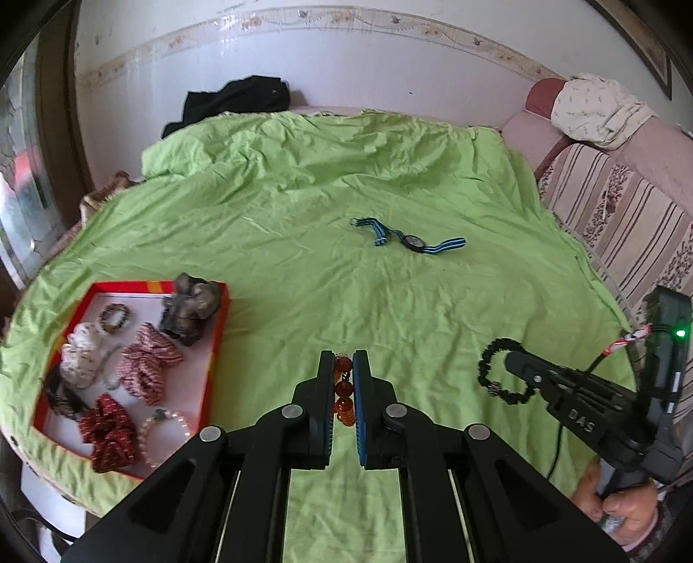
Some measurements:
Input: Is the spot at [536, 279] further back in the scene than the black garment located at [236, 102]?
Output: nope
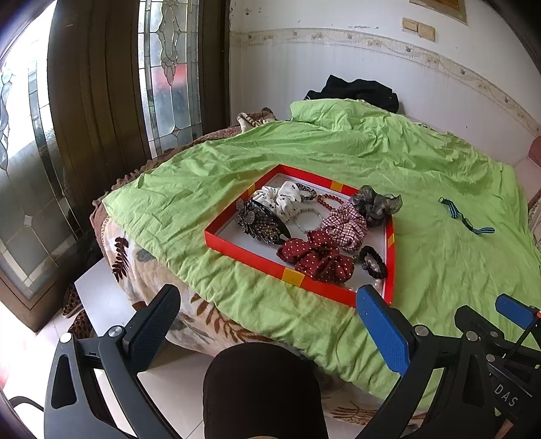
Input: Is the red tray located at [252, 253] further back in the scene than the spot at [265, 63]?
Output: nope
